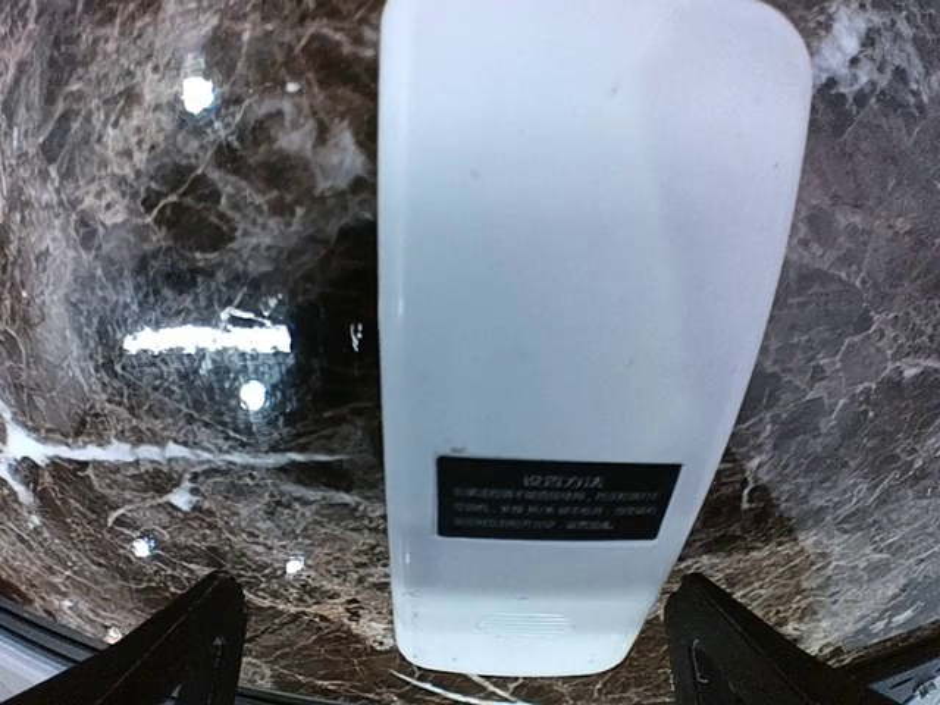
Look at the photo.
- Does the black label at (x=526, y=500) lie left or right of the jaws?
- Right.
